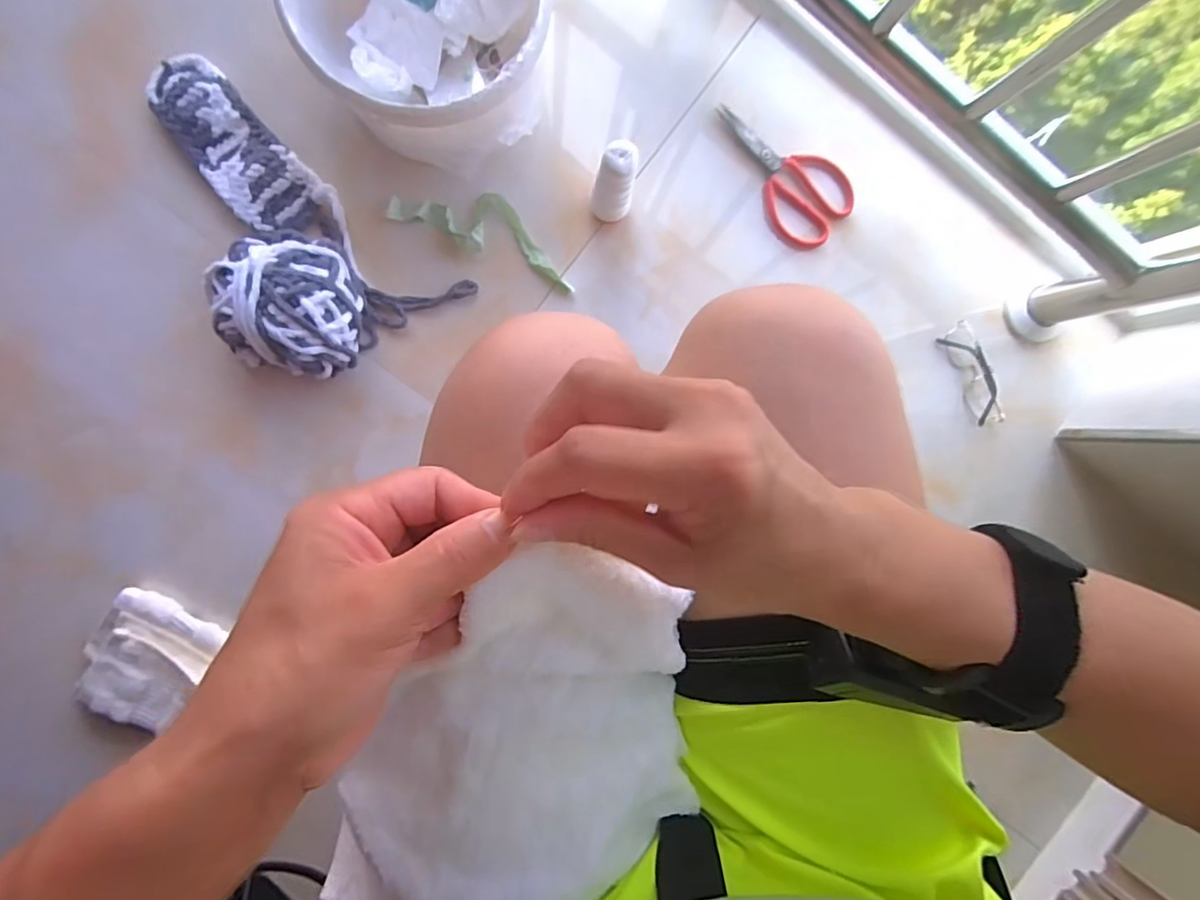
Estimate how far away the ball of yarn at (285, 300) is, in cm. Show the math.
Opposite edges: (208, 301), (365, 301)
True span ~ 16.4 cm
Span in pixels = 365 - 208 = 157 px
Focal length ~ 570 px
Distance from the camera = focal length * true span / span in pixels = 570 * 16.4 / 157 = 59.5 cm
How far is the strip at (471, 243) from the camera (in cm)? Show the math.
Opposite edges: (386, 209), (573, 287)
True span ~ 22.5 cm
Span in pixels = sqrt((573 - 386)**2 + (287 - 209)**2) = 203 px
Distance from the camera = focal length * true span / span in pixels = 570 * 22.5 / 203 = 63.2 cm
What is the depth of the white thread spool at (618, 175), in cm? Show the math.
Opposite edges: (624, 139), (606, 223)
True span ~ 9.0 cm
Span in pixels = sqrt((624 - 606)**2 + (223 - 139)**2) = 86 px
Distance from the camera = focal length * true span / span in pixels = 570 * 9.0 / 86 = 59.7 cm
